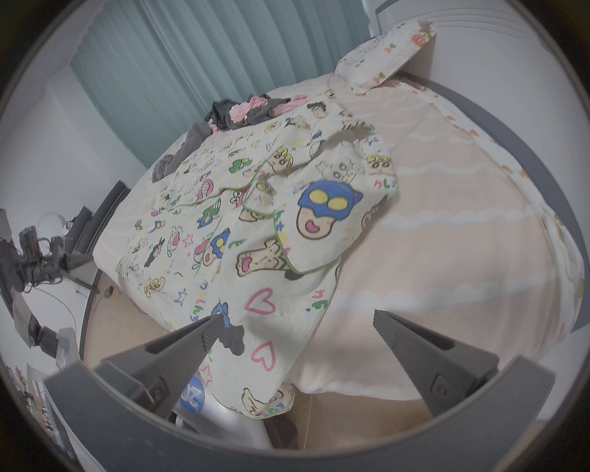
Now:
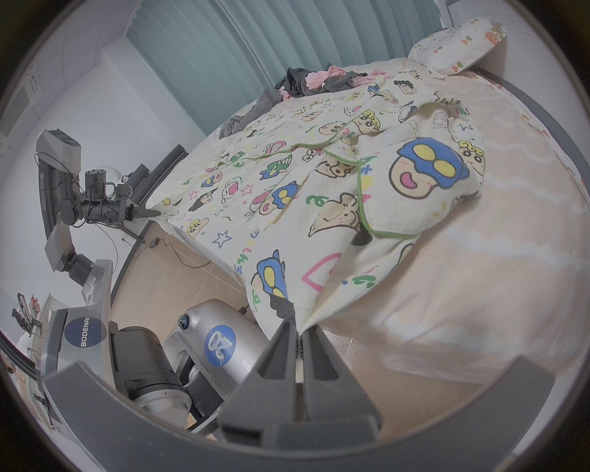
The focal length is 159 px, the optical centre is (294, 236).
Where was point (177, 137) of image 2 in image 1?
[117, 173]
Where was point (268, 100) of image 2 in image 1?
[197, 136]
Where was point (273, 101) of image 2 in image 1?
[203, 135]
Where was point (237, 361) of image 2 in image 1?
[210, 406]
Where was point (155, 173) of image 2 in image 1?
[97, 215]
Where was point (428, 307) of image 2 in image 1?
[317, 371]
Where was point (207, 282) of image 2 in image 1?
hidden
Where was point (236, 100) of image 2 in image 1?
[174, 129]
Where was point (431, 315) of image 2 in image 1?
[321, 377]
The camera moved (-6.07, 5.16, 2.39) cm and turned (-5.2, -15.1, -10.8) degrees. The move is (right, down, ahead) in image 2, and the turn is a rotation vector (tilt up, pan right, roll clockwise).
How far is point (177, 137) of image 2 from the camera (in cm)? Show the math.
Match in image 1: (117, 173)
Lens distortion: too large to triangulate
Depth by eye ≈ 190.9 cm
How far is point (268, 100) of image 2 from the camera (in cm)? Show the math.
Match in image 1: (197, 136)
Lens distortion: too large to triangulate
Depth by eye ≈ 57.5 cm
